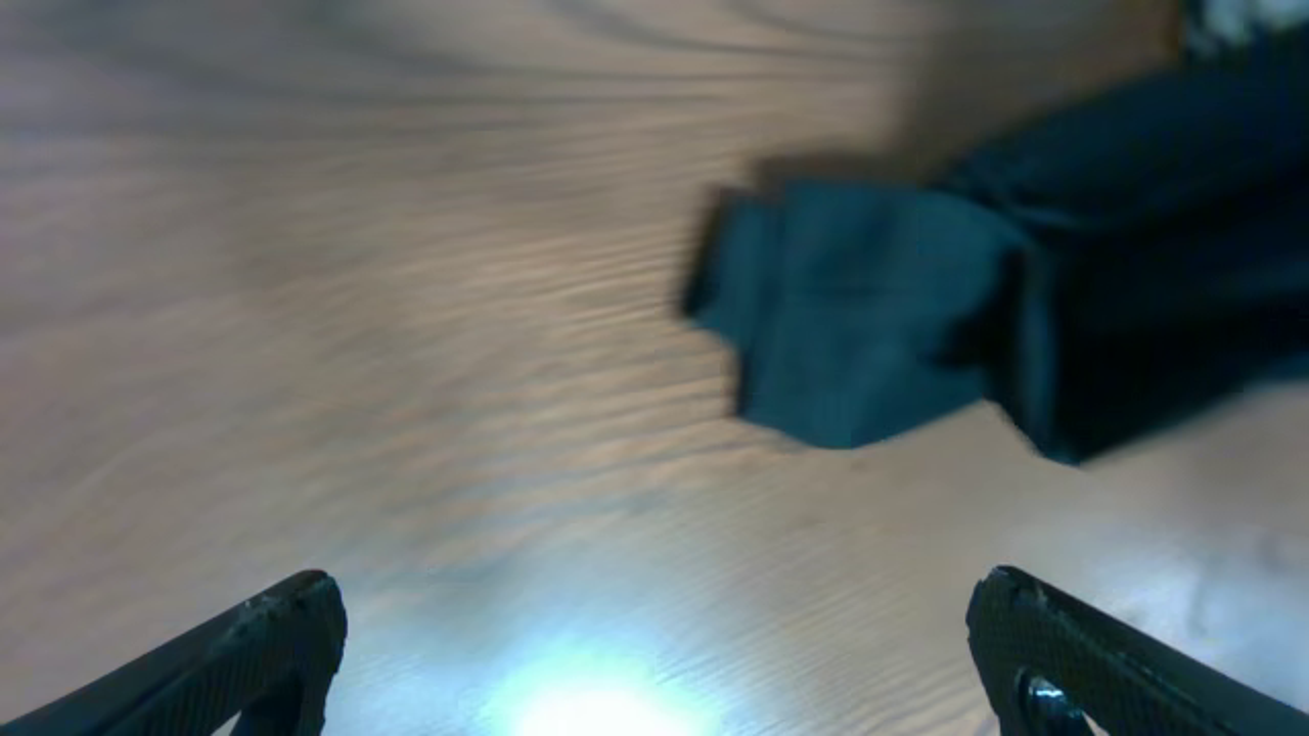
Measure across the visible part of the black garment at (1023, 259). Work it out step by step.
Actual size ≈ 18.9 cm
Edge pixels: (990, 146), (1083, 458)
Size in pixels = √((1083 - 990)² + (458 - 146)²) = 326 px
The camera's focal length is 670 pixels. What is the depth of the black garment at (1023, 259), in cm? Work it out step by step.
Depth = focal length · actual size / size in pixels = 670 · 18.9 / 326 = 38.8 cm
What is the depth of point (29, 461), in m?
0.237
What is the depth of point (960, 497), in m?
0.385
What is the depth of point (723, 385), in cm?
33.6
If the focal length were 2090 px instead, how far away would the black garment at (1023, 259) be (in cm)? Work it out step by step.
Depth = focal length · actual size / size in pixels = 2090 · 18.9 / 326 = 121.2 cm
